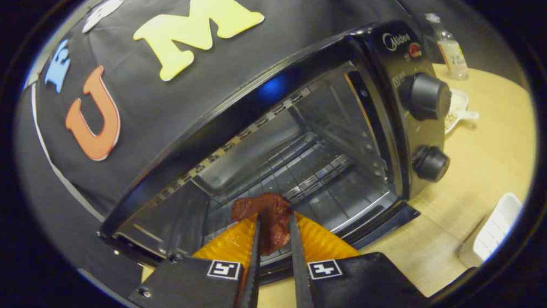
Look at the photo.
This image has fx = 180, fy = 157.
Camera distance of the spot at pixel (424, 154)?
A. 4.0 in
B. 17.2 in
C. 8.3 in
A
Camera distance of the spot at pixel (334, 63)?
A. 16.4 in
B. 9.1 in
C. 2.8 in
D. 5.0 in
C
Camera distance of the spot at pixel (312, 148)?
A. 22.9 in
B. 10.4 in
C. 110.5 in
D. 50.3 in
B
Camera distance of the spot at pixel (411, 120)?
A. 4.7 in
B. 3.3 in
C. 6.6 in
B
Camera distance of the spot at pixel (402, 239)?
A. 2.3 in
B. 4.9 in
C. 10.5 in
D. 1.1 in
B
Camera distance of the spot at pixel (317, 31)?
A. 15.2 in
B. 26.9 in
A
